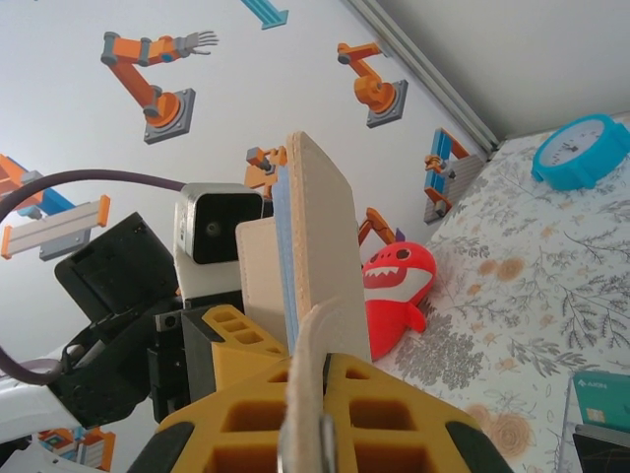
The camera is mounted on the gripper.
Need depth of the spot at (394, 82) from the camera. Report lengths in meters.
I'd estimate 0.786 m.
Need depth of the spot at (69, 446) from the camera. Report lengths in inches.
Estimated at 24.5 in.
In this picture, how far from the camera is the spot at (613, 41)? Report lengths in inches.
Estimated at 20.9 in.
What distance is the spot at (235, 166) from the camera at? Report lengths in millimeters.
Roughly 721 mm from the viewpoint.
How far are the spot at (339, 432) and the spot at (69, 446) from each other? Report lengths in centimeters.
Roughly 75.9 cm.
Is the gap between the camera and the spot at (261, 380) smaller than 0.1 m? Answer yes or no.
Yes
